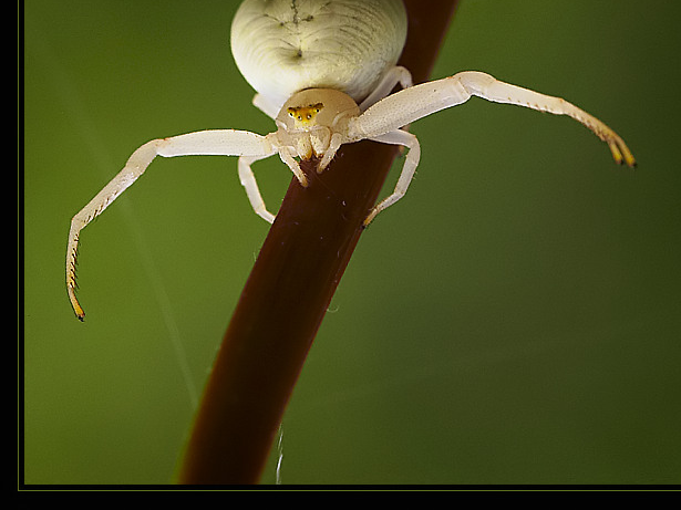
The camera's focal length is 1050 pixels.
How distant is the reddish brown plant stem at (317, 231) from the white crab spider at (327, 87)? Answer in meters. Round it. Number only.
0.01
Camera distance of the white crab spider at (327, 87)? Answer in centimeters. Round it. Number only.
5
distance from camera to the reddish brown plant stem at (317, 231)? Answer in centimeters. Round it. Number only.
4
